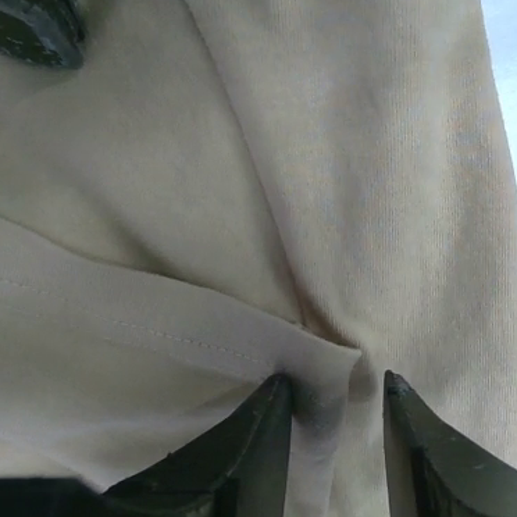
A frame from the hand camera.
How far does the arm still need to advance before the fingertips are even with the tan cloth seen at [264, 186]? Answer in centimeters. Round it. Spell it out. three centimetres
Sideways, where's the tan cloth compared to the fingertips? Answer in centimeters. Round it. Spell it out. two centimetres to the left
